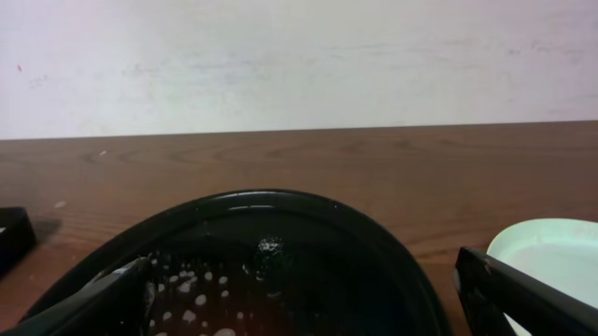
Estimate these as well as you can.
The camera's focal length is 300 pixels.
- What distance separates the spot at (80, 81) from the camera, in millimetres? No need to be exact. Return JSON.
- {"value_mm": 634}
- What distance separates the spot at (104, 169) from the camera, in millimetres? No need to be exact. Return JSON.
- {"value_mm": 550}
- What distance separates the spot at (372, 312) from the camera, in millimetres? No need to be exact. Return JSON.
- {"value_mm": 259}
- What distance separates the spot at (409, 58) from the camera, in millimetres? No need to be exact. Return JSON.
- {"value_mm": 535}
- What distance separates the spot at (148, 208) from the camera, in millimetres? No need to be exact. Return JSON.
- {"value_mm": 432}
